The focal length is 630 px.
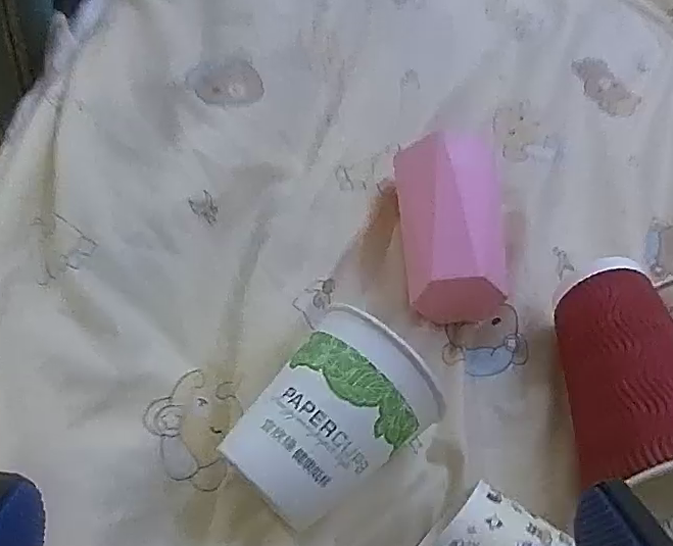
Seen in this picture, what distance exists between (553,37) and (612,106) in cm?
10.0

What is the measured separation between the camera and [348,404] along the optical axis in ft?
0.82

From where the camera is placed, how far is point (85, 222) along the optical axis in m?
0.31

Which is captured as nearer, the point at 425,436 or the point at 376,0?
the point at 425,436

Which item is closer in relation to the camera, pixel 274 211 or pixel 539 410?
pixel 539 410

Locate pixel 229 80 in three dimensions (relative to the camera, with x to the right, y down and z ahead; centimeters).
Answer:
(-6.9, -12.7, 39.4)

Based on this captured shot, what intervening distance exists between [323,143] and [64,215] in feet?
0.59

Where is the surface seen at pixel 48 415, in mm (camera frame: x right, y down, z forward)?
(-126, 62, 251)

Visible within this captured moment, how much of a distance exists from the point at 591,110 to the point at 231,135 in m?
0.30

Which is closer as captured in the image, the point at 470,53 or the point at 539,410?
the point at 539,410

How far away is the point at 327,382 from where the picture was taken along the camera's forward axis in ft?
0.83

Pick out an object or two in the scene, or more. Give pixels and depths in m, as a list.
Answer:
- bear-print quilt (405, 77): 0.471 m

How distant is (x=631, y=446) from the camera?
25.1cm

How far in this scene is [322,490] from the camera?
0.24 meters

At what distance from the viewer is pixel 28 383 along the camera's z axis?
0.25m

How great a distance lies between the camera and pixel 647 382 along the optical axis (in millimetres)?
265

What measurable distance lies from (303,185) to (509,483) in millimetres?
213

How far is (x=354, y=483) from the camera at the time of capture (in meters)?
0.25
